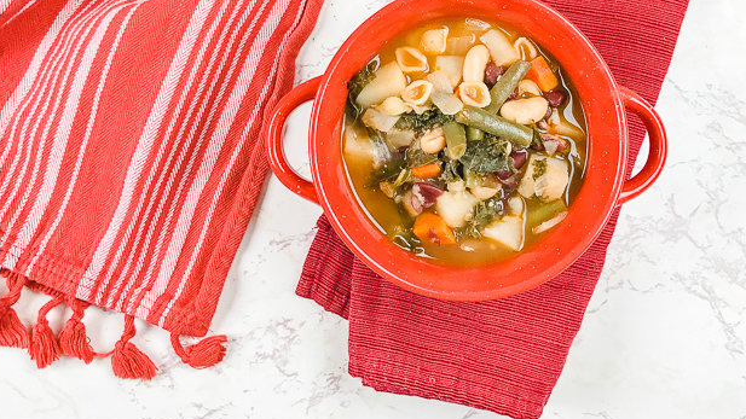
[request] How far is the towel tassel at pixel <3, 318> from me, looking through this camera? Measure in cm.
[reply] around 55.5 centimetres
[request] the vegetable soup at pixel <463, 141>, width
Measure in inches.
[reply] around 4.5 inches
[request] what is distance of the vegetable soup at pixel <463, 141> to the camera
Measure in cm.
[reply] around 48.5 centimetres
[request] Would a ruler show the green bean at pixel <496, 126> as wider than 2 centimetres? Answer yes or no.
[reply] no
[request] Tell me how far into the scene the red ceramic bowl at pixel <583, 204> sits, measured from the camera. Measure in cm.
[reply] around 48.0 centimetres
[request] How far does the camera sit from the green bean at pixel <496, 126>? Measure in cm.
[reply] around 48.4 centimetres
